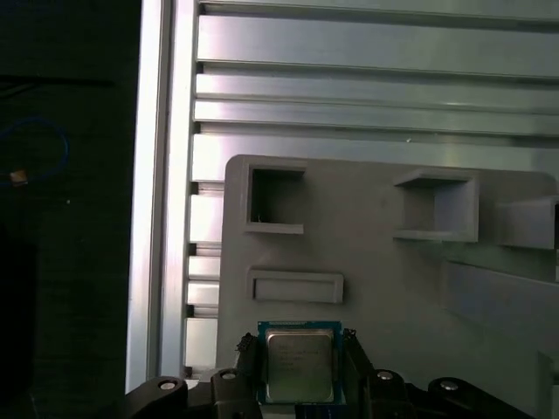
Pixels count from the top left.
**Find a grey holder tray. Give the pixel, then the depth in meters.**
(376, 279), 0.22 m

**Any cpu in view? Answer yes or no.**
Yes

